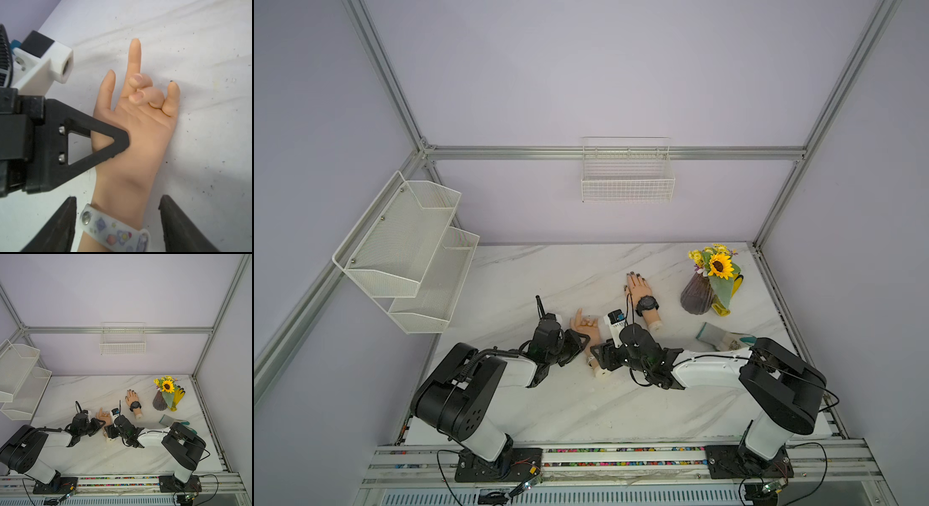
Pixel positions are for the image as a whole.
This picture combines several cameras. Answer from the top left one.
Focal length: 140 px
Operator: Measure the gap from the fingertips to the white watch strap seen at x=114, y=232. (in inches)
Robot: 1.0
